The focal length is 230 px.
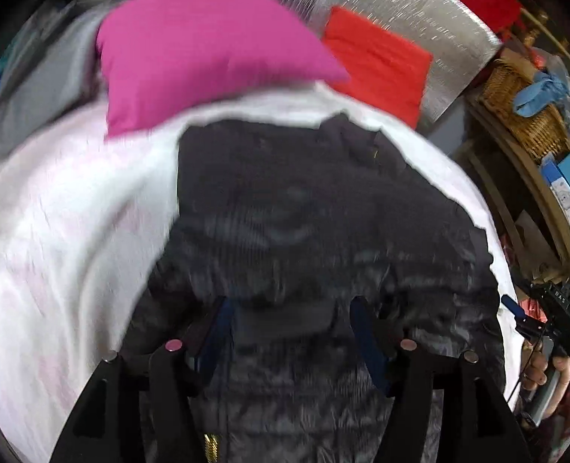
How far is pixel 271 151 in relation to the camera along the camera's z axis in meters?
0.250

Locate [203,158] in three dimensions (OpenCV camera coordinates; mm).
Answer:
(-82, -74, 213)

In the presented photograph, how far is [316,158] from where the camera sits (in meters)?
0.260

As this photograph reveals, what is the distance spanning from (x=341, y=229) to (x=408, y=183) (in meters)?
0.184

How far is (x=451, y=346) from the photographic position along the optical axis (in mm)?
195

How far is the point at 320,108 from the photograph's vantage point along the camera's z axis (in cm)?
39.8

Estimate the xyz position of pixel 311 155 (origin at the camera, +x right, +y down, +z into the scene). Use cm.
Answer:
(3.2, -9.2, 26.3)

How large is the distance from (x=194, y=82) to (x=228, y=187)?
6.78 inches

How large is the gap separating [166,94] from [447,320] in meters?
0.448

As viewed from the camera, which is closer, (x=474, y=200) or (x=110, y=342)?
(x=110, y=342)

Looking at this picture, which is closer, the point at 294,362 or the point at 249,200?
the point at 294,362

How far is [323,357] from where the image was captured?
15.4 centimetres

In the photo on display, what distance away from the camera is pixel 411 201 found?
274mm

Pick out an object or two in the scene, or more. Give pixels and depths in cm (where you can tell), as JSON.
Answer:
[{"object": "red pillow", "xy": [378, 59], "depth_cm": 53.1}, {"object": "pink pillow", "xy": [199, 51]}, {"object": "white blanket", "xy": [72, 227]}, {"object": "large black puffer jacket", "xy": [308, 227], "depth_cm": 20.7}, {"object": "wicker basket", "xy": [534, 132]}, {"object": "silver foil panel", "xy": [419, 25]}]

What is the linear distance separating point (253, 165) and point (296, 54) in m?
0.224

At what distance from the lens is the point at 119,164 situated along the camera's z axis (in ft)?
0.674

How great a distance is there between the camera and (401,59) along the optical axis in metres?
0.534

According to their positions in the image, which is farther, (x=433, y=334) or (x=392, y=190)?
(x=392, y=190)
